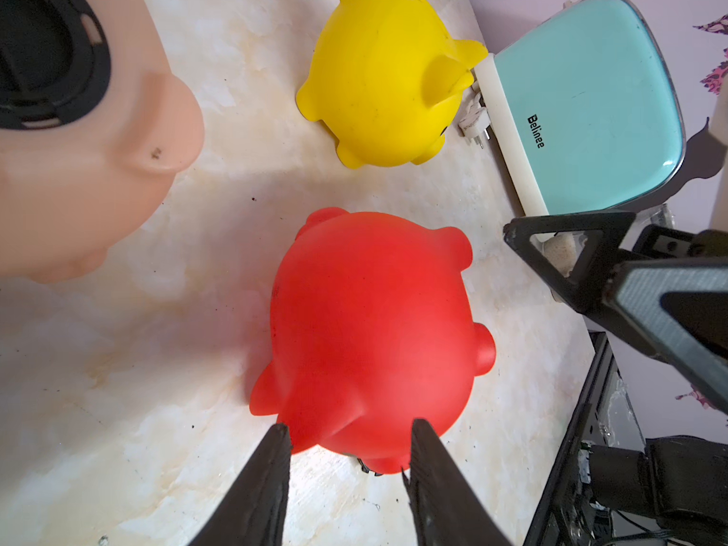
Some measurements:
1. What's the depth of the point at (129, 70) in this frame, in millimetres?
81
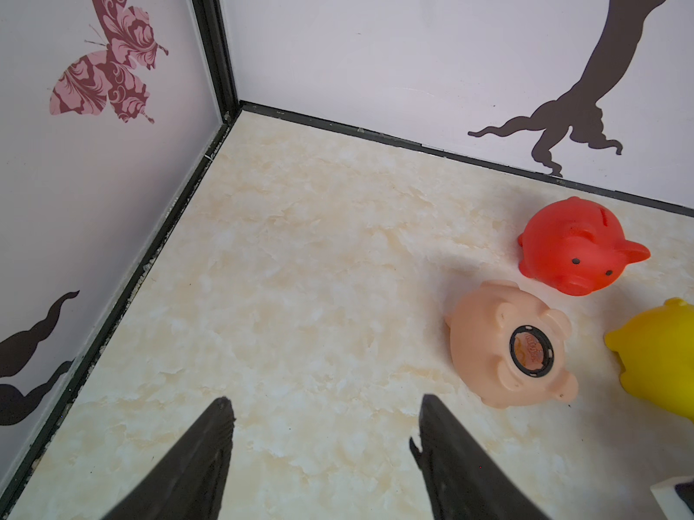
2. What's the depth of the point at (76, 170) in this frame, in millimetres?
291
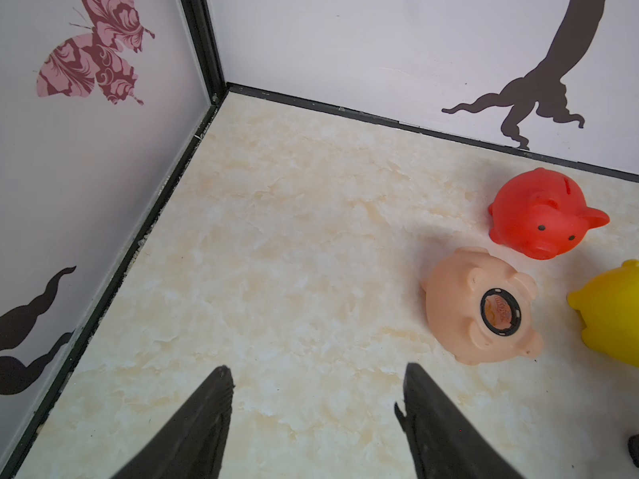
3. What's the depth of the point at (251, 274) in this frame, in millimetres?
369
